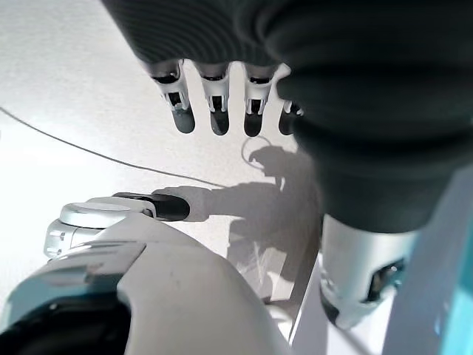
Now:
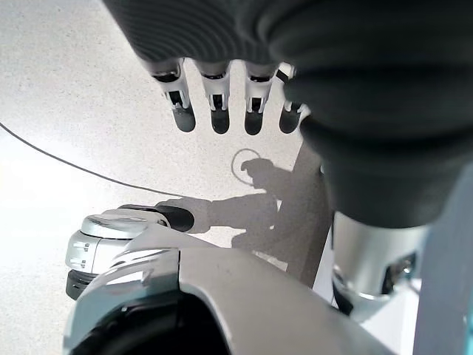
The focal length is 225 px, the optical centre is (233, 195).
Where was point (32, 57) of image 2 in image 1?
[19, 41]
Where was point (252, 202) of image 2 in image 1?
[252, 191]
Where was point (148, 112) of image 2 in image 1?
[141, 97]
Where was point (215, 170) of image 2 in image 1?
[212, 158]
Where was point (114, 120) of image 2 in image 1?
[105, 106]
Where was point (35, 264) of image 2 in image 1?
[31, 253]
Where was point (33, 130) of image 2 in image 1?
[23, 118]
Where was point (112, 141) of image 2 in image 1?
[104, 128]
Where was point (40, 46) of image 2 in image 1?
[27, 29]
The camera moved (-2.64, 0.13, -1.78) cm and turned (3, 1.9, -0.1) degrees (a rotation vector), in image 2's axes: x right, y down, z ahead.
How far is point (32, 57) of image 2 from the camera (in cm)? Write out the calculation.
Same point in image 1: (19, 41)
Lens distortion: small
Corrected for the turn = (19, 41) rotated by (-3, -1.9, 0.1) degrees = (12, 53)
Parallax in x = 12 - 32 = -20 px
Pixels from centre = 12 - 233 = -221 px
Depth = (focal length * move right - pixels from centre * move ahead) / parallax = (225 * (-2.64) - (-221) * (-1.78)) / (-20) = (-594 - 393.38) / (-20) = -987.38 / (-20) = 49.4 cm
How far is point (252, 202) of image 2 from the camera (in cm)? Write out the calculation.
Same point in image 1: (252, 191)
Lens distortion: small
Corrected for the turn = (252, 191) rotated by (-3, -1.9, 0.1) degrees = (245, 203)
Parallax in x = 245 - 252 = -7 px, too small to triangulate
Depth by eye ≈ 67.1 cm
